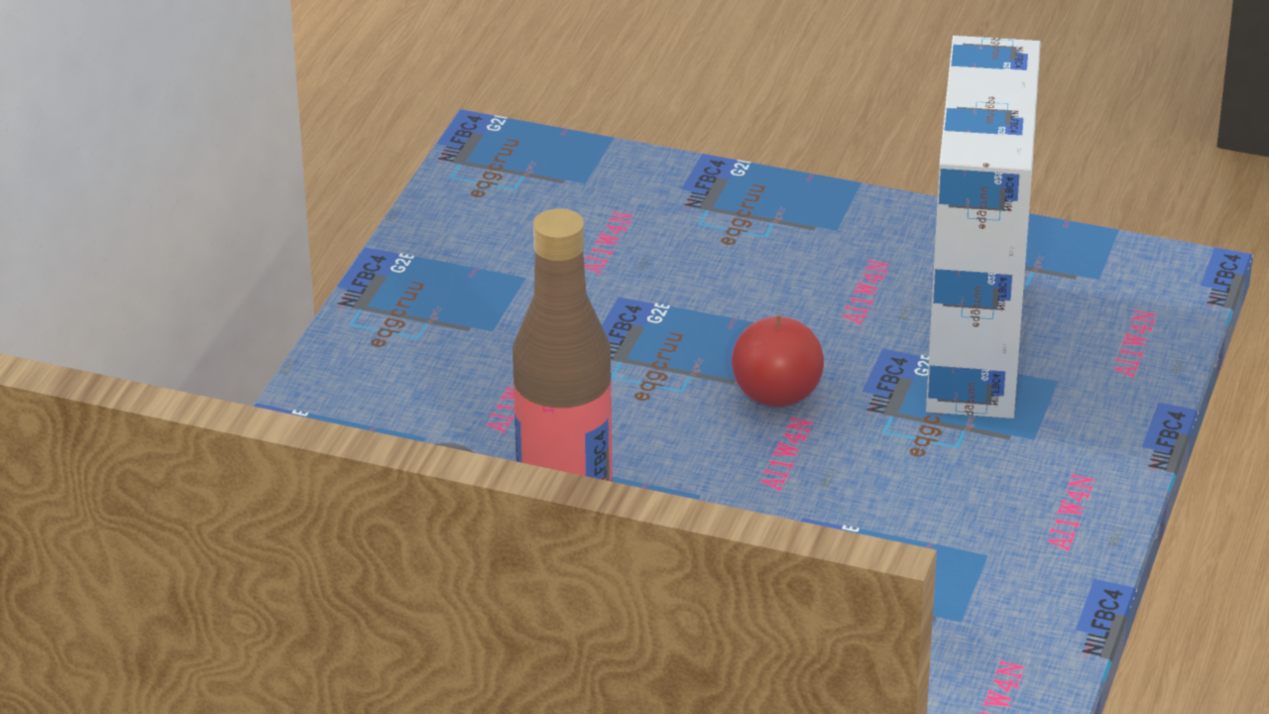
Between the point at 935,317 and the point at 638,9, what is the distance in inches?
89.41

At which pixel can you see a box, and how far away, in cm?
(982, 226), 222.2 cm

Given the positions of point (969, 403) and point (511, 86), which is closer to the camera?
point (969, 403)

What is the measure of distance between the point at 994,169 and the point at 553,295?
0.982ft

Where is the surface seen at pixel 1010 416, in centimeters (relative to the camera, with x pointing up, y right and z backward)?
(-3.9, 24.7, -230.9)

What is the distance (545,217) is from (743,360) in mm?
252

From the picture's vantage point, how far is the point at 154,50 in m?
2.404

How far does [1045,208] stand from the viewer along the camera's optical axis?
4129mm

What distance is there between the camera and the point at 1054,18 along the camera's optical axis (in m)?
4.469

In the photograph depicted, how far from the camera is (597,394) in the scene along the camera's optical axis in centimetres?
214.1

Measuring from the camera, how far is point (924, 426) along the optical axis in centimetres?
230.5

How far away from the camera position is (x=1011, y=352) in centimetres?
227.8

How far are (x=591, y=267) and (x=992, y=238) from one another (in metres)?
0.341

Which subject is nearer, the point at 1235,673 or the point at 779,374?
the point at 779,374

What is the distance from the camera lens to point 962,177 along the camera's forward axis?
2.202 m

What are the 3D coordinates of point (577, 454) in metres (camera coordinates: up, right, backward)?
(-0.060, -0.035, -2.159)

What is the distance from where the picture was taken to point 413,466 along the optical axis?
4.743 ft

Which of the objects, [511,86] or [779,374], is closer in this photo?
[779,374]
